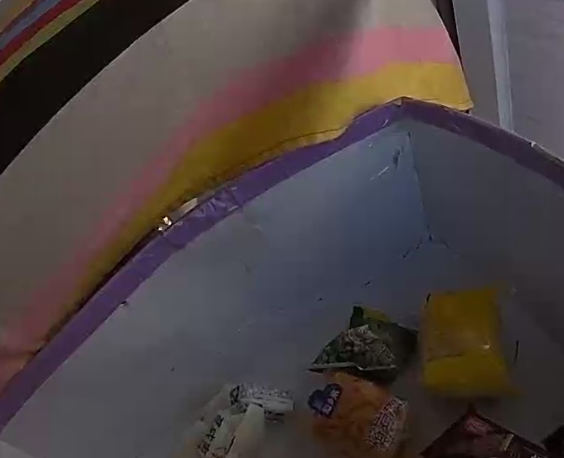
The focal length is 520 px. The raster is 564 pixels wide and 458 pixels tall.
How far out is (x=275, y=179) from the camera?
266mm

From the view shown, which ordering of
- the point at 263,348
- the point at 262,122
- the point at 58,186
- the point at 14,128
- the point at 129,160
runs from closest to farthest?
the point at 14,128
the point at 58,186
the point at 129,160
the point at 262,122
the point at 263,348

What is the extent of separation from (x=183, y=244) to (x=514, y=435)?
0.19m

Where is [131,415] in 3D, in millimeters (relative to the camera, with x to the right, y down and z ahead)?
(-96, 106, 294)

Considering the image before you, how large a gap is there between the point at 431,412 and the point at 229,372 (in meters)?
0.13

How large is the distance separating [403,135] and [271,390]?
16.4 cm

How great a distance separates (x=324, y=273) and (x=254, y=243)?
53mm

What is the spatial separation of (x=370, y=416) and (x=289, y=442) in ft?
0.22

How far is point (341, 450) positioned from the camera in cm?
23.9

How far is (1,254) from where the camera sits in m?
0.20

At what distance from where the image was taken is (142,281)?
26.3 cm

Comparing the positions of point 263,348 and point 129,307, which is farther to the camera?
point 263,348

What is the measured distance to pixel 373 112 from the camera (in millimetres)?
257

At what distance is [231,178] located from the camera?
270mm

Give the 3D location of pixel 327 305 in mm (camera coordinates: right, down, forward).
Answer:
(28, 48, 325)

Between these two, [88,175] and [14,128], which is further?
[88,175]

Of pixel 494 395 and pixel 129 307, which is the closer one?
pixel 494 395

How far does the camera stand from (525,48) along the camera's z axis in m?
0.34

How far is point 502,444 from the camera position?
19.8 cm

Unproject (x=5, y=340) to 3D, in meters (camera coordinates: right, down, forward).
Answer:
(-0.138, 0.043, 0.225)

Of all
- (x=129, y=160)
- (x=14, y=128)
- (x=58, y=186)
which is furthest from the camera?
(x=129, y=160)

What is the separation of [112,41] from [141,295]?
13.0 cm

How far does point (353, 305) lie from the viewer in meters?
0.32
